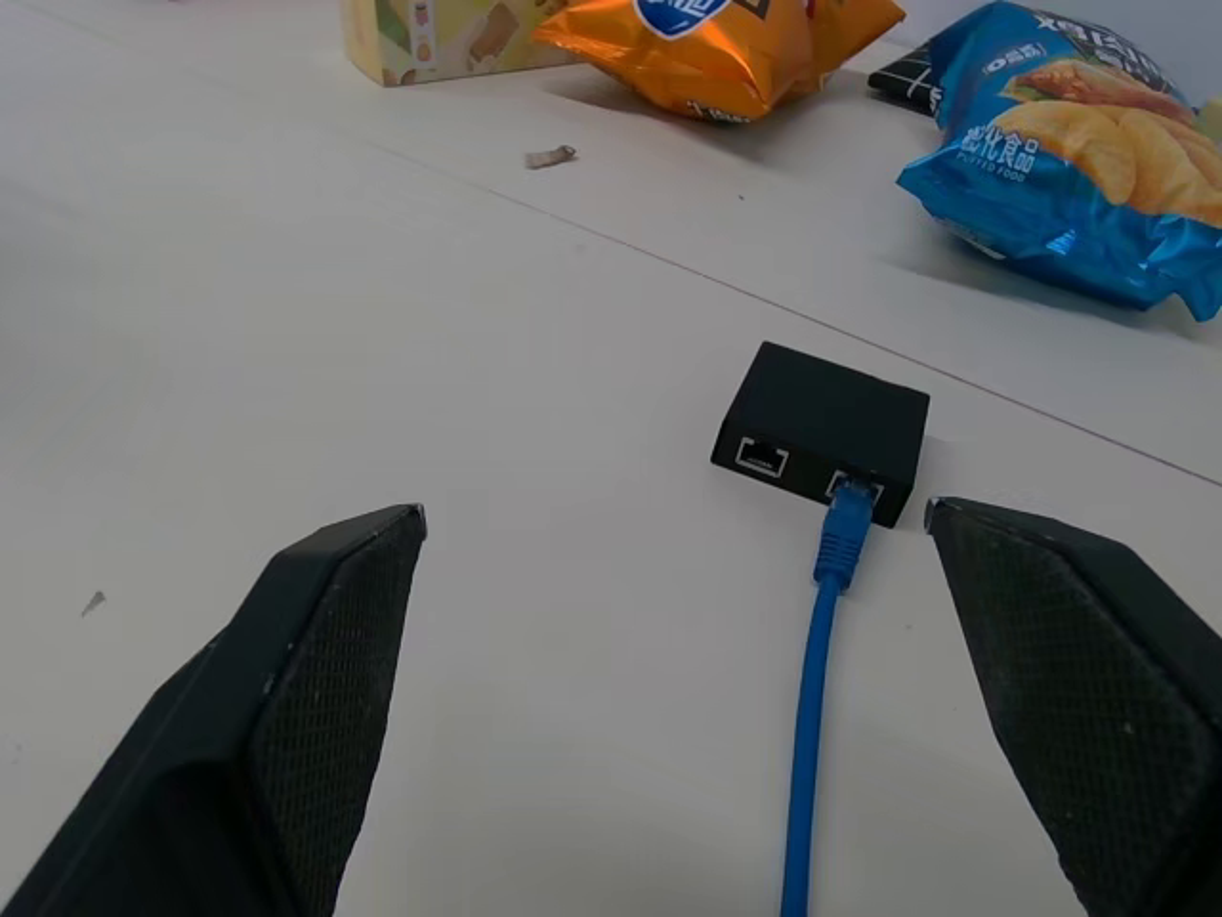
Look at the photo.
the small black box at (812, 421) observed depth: 8.7 inches
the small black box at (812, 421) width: 2.1 inches
